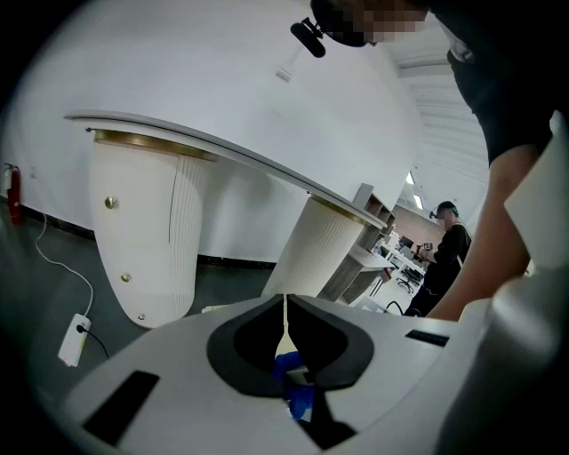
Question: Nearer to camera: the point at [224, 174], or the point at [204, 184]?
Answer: The point at [204, 184]

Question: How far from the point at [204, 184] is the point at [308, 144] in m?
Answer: 0.696 metres

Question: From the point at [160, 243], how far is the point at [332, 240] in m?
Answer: 0.591 metres

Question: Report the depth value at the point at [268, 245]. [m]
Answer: 1.053 metres

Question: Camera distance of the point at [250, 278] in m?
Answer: 0.901 metres

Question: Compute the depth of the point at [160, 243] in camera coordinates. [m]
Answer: 0.276 metres

